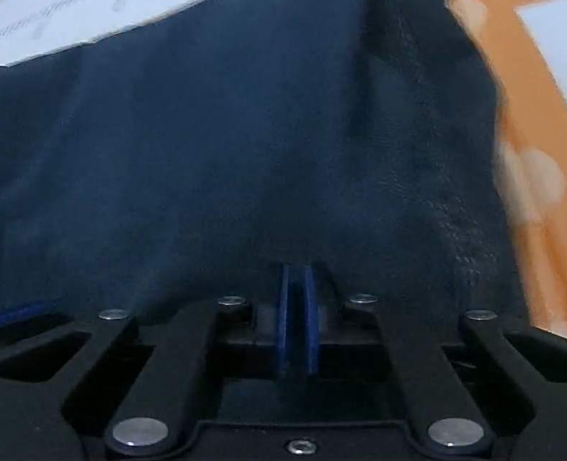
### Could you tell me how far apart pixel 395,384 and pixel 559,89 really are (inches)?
About 9.9 inches.

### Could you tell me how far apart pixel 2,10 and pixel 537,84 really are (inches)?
About 26.9 inches.

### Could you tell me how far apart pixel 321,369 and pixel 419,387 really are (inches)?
About 1.2 inches.

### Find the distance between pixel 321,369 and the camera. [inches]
About 3.9 inches.

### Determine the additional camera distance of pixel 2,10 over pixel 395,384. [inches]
About 22.2 inches.

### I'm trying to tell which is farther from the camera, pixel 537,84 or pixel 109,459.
Pixel 537,84.

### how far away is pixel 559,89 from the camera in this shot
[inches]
About 10.4 inches.

